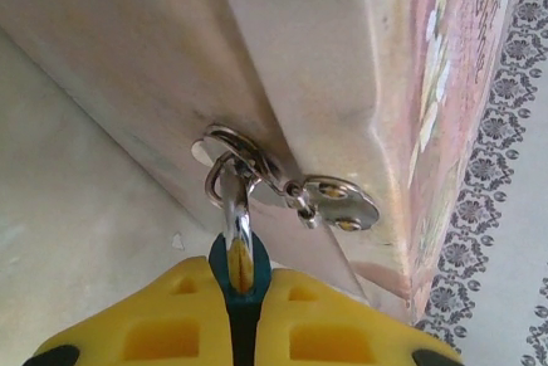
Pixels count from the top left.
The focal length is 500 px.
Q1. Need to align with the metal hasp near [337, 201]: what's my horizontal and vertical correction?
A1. right: 0.6 in; up: 1.0 in

